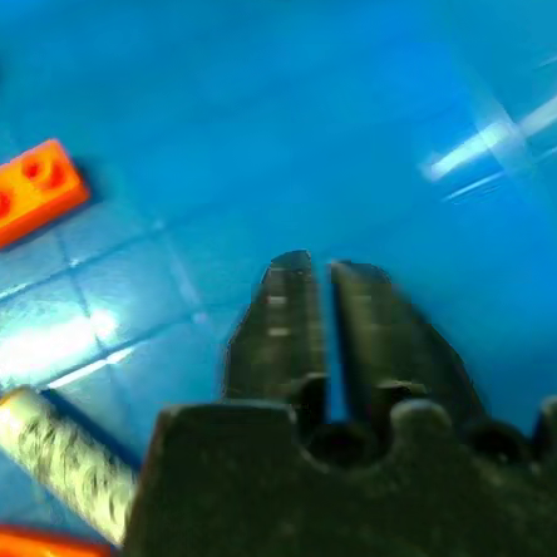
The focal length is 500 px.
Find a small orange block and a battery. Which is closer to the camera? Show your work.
Small orange block: at (33, 188), depth ≈ 13.2 cm
Battery: at (49, 445), depth ≈ 11.2 cm
Depths: 11.2 < 13.2
Closer: battery
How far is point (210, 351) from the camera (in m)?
0.139
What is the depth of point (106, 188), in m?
0.150
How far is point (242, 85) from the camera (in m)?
0.160
